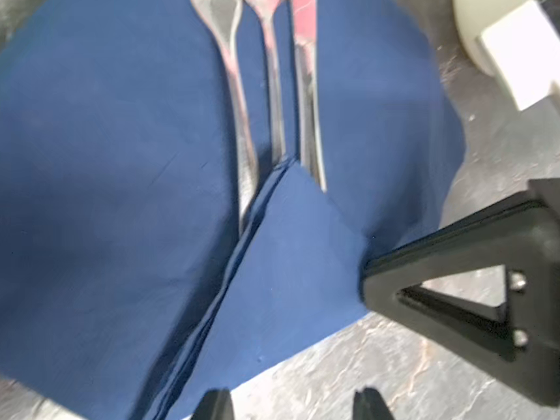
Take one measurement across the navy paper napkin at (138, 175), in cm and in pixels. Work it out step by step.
Real size ≈ 14.7 cm
Edges: (0, 54), (323, 337)
Size in the image = sqrt((323 - 0)^2 + (337 - 54)^2) = 429 px
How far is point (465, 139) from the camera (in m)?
0.265
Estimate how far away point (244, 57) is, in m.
0.172
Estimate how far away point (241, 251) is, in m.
0.162
